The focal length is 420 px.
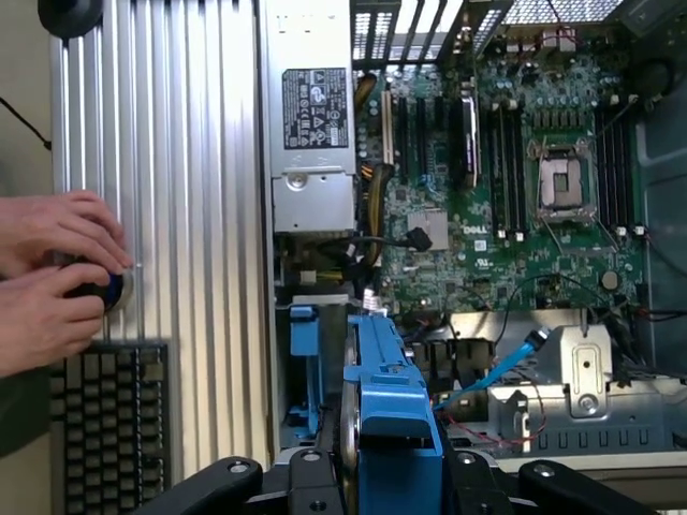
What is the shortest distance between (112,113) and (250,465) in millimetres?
533

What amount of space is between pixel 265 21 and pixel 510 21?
0.881 feet

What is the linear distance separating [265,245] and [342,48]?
0.546 feet

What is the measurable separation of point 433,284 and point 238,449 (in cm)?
29.7

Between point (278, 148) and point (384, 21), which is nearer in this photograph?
point (278, 148)

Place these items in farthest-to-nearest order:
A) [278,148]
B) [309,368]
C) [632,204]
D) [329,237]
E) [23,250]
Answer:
[632,204], [23,250], [329,237], [309,368], [278,148]

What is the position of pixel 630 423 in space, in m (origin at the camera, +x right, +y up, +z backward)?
(0.271, -0.152, -0.394)

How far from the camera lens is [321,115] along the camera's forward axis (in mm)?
330

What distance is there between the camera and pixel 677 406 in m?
0.381

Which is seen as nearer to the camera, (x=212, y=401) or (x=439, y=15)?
(x=439, y=15)

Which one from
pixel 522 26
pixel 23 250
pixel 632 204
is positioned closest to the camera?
pixel 23 250

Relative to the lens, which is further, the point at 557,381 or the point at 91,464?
the point at 91,464

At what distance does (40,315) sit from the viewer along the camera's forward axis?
0.379m

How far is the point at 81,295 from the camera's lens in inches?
17.03

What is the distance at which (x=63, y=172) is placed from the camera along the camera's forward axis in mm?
499

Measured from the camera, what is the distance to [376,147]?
479mm

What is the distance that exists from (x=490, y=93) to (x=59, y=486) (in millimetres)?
648

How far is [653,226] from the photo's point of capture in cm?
46.4

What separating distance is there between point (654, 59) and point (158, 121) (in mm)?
558

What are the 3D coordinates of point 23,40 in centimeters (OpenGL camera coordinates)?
(-58.3, 40.6, -76.3)

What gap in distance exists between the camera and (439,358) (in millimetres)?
401

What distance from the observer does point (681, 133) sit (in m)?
0.423

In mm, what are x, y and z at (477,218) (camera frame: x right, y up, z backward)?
(153, 50, -480)
